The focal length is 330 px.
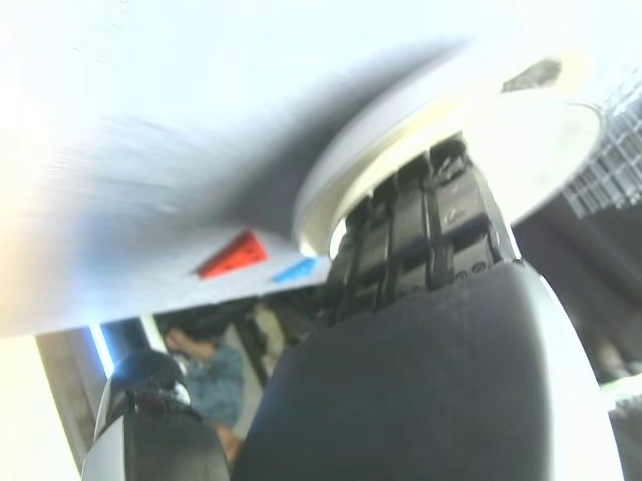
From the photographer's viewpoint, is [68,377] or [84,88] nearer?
[84,88]

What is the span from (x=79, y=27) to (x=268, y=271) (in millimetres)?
267

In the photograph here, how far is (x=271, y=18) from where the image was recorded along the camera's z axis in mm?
88

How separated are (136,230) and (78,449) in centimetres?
37.5

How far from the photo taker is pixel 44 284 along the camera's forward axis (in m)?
0.15

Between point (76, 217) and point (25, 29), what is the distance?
0.07 meters

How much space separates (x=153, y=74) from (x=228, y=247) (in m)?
0.14

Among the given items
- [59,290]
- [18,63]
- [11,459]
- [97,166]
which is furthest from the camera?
[11,459]

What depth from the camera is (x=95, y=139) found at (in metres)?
0.10

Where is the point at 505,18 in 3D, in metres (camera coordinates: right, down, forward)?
(0.069, -0.101, 0.138)

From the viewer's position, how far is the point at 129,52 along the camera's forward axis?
7.8 cm

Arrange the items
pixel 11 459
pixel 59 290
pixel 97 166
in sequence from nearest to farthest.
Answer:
pixel 97 166 → pixel 59 290 → pixel 11 459

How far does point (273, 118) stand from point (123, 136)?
51 mm

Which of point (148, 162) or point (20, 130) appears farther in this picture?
point (148, 162)

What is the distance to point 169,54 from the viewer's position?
0.08 meters

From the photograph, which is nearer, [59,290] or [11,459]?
[59,290]

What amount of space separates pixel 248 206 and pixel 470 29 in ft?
0.43

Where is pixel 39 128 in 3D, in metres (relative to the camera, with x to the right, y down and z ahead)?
(-0.078, -0.033, 0.083)

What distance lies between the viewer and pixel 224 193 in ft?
0.52

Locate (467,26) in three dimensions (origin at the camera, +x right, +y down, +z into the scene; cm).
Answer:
(5.0, -9.2, 13.1)

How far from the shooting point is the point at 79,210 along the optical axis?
118mm

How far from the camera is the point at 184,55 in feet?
0.28

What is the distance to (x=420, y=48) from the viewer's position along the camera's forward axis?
13.0 cm
